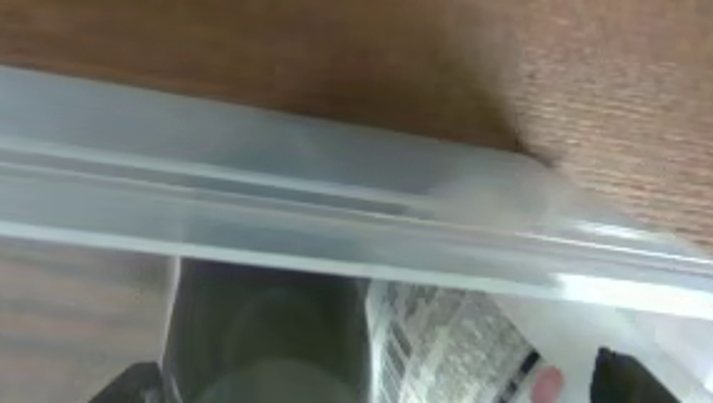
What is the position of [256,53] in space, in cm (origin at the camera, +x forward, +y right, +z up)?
(18.6, -2.3, 3.5)

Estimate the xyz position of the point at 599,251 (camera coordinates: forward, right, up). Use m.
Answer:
(0.112, 0.033, -0.007)

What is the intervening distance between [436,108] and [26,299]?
0.109m

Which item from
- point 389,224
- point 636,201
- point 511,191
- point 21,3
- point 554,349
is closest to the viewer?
point 389,224

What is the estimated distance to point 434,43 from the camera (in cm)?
19.4

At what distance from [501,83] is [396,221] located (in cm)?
10.8

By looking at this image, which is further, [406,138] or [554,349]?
[406,138]

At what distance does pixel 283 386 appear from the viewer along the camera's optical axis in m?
0.106

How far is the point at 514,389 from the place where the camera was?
13.3 centimetres

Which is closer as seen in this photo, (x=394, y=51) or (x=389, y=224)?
(x=389, y=224)

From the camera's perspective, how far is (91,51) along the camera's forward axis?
0.179m

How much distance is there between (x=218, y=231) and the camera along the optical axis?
95 mm

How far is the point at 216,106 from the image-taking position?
188 mm

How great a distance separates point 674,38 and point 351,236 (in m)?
0.142

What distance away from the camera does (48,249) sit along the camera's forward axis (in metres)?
0.193

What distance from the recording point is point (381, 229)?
10.1cm

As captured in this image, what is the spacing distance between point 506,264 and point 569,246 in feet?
0.040
